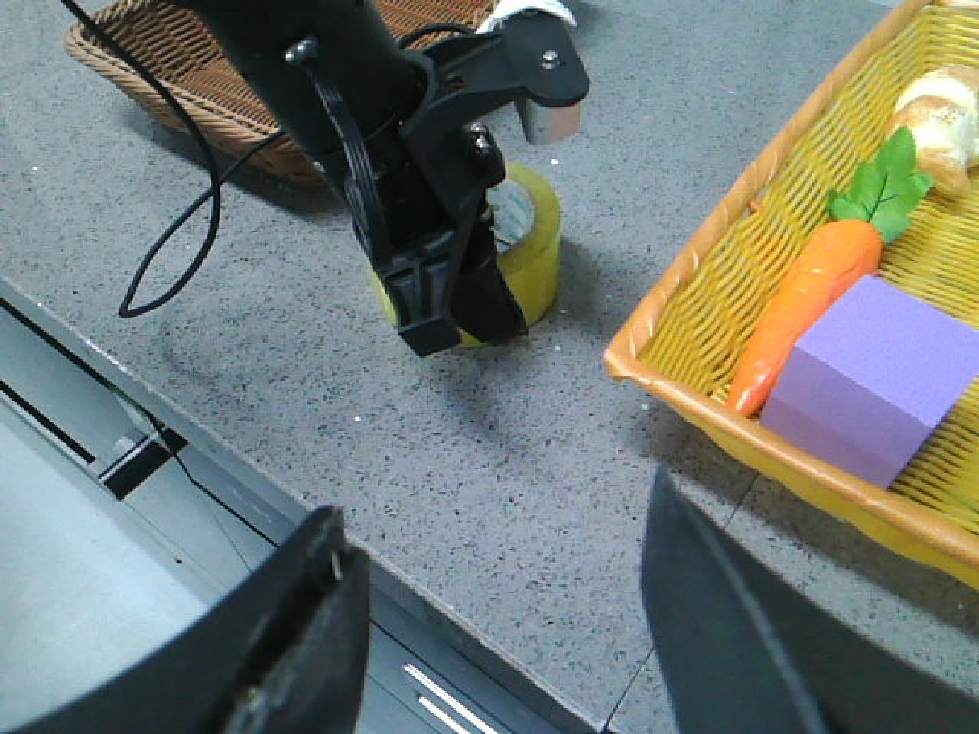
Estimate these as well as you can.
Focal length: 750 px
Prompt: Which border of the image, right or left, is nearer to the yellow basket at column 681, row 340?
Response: Right

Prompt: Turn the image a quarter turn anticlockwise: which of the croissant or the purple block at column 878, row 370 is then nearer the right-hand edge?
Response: The purple block

